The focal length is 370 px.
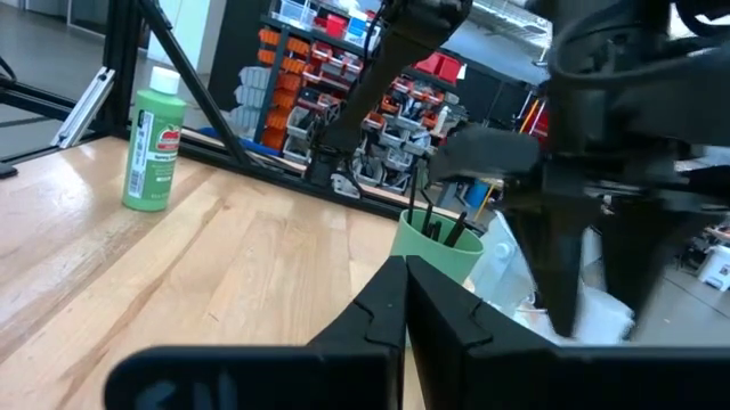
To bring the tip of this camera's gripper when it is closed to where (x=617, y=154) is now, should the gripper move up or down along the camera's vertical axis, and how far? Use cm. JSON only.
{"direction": "up", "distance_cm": 4.5}

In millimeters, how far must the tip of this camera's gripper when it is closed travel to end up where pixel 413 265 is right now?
13

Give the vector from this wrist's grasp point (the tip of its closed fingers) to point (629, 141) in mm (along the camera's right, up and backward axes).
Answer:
(121, 51, -76)

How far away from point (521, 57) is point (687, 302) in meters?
3.383

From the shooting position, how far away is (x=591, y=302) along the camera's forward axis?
0.669ft

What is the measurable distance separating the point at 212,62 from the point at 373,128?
7.099 ft

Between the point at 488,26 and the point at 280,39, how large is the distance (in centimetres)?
338.3

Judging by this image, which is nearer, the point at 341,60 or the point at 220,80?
the point at 341,60

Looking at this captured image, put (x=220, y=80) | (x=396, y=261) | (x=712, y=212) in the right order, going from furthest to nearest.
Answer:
(x=220, y=80) → (x=712, y=212) → (x=396, y=261)

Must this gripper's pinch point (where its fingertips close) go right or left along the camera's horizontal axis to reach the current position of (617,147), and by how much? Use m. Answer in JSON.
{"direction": "right", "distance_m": 0.116}

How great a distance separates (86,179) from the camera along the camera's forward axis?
0.461 meters

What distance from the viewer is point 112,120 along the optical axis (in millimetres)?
602

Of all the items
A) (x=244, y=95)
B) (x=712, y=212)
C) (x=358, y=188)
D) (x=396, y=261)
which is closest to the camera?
(x=396, y=261)

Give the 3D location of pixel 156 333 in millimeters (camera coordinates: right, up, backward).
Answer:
(-161, -97, -284)

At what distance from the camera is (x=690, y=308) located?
12.458 feet

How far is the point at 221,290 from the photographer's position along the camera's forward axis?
35.6 cm

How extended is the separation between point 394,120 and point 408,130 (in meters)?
0.107

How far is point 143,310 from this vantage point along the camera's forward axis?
0.985 ft

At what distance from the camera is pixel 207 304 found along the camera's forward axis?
331 mm

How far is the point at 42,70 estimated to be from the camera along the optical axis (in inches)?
115.16

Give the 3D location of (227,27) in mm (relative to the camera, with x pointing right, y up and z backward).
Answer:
(-1267, 1633, -3363)

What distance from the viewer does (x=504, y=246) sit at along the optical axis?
409 millimetres

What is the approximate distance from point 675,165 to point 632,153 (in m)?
0.026

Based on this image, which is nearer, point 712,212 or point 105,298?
point 712,212

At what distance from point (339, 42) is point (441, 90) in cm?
65.7

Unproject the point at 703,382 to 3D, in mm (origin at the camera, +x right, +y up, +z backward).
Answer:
(32, -17, -35)

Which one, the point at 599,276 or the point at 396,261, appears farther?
the point at 599,276
